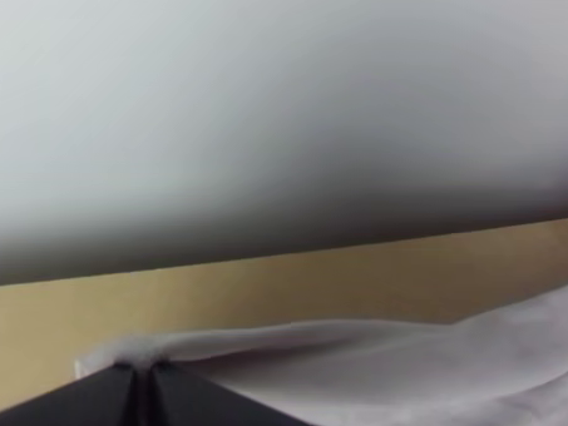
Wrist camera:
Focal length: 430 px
the spot at pixel 346,172 z-depth (inches) = 15.0
measured depth of the spot at pixel 124,179 (inches) = 12.4
the spot at pixel 94,105 camera range (inches) = 10.6
